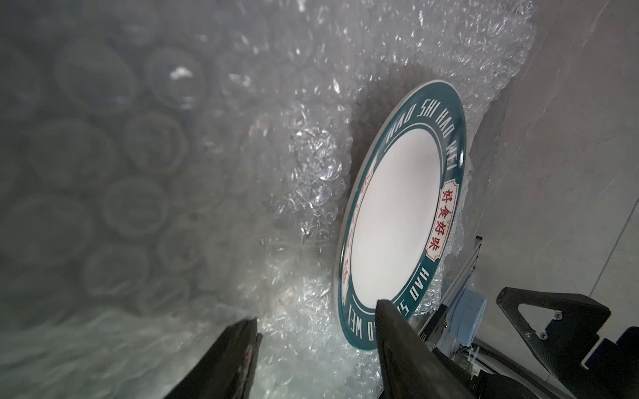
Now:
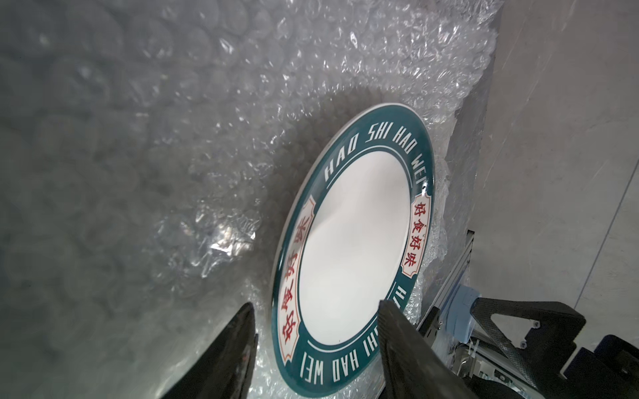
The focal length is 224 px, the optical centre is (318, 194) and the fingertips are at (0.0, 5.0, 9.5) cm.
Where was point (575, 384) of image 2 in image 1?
[598, 374]
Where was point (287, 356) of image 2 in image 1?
[343, 298]
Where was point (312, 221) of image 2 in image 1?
[370, 180]
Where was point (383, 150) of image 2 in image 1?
[426, 129]
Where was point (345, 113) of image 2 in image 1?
[404, 86]
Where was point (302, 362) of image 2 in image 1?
[349, 312]
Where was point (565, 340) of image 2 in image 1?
[589, 331]
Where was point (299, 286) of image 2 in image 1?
[353, 238]
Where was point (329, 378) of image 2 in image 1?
[366, 336]
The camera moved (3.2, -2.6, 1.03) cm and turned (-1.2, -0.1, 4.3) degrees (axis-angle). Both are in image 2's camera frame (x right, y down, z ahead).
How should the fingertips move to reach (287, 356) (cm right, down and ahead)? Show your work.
Match in image 1: (343, 298)
Lens distortion: small
With the camera's turn undone = (343, 298) rotated by (1.2, 0.1, -4.3) degrees = (351, 290)
Shift in y = 290 - 356 = -66 px
Pixels from centre = 290 - 194 = 96 px
Depth = (focal length · move down - pixels from centre · move ahead) / shift = (224 · (-2.6) - 96 · 1.03) / (-66) = (-582.4 - 98.88) / (-66) = -681.28 / (-66) = 10.3 cm
Right of the camera ≈ -1.4 cm
Down from the camera ≈ 7.0 cm
From the fingertips = (right, down, depth) - fingertips = (-1.4, 7.0, 10.3) - (0.0, 5.0, 9.5) = (-1.4, 2.0, 0.8) cm
Between the fingers? no
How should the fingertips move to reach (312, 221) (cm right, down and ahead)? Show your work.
Match in image 1: (370, 180)
Lens distortion: small
With the camera's turn undone = (370, 180) rotated by (1.2, 0.1, -4.3) degrees = (369, 171)
Shift in x = 369 - 312 = 57 px
Pixels from centre = 369 - 318 = 51 px
Depth = (focal length · move right - pixels from centre · move ahead) / shift = (224 · 3.2 - 51 · 1.03) / 57 = (716.8 - 52.53) / 57 = 664.27 / 57 = 11.7 cm
Right of the camera = (x - centre x) · depth / focal length = (312 - 318) · 11.7 / 224 = -0.3 cm
Down from the camera = (y - centre y) · depth / focal length = (221 - 194) · 11.7 / 224 = 1.4 cm
From the fingertips = (right, down, depth) - fingertips = (-0.3, 1.4, 11.7) - (0.0, 5.0, 9.5) = (-0.3, -3.6, 2.2) cm
Between the fingers? no
